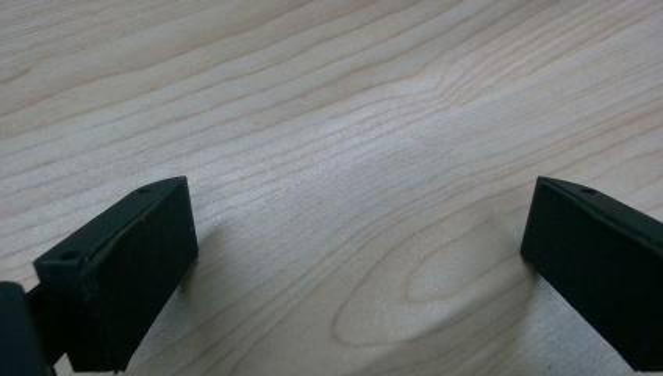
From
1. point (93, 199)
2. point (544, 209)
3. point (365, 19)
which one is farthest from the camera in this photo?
point (365, 19)

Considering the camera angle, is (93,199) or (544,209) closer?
(544,209)

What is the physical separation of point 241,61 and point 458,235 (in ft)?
0.304

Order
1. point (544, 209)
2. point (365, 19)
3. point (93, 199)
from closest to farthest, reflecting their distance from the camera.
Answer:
point (544, 209), point (93, 199), point (365, 19)

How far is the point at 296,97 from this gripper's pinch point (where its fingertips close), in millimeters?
43

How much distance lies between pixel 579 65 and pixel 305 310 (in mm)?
129

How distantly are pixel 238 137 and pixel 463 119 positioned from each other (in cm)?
7.4

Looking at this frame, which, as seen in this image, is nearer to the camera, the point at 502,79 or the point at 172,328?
the point at 172,328

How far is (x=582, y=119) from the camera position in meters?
0.113

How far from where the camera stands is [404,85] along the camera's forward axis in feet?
0.384

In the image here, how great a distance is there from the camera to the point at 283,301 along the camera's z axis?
8.8cm

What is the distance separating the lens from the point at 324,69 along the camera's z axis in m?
0.119

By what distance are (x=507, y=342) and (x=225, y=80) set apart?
4.53 inches

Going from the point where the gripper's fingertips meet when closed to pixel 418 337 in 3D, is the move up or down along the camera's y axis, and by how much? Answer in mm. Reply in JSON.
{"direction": "down", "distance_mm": 31}

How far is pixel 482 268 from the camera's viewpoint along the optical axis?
0.092 metres

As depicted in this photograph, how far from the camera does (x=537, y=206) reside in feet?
0.261

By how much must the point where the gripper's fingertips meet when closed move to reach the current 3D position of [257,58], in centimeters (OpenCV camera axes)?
(-3.7, -5.3, 0.8)

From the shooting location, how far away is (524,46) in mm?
126

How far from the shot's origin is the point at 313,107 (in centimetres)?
11.3

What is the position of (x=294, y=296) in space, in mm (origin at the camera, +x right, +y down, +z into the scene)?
(-9, 29, 89)

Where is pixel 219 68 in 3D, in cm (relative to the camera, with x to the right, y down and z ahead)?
(-3.9, -4.2, 11.9)

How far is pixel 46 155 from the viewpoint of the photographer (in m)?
0.104

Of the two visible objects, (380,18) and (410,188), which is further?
(380,18)

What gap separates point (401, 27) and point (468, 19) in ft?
0.090

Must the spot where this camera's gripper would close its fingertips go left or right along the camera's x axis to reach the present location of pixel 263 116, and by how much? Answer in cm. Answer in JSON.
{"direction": "left", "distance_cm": 3.2}

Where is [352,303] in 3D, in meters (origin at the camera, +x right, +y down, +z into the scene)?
(0.006, 0.030, 0.088)

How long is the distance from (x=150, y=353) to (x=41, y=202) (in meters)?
0.056
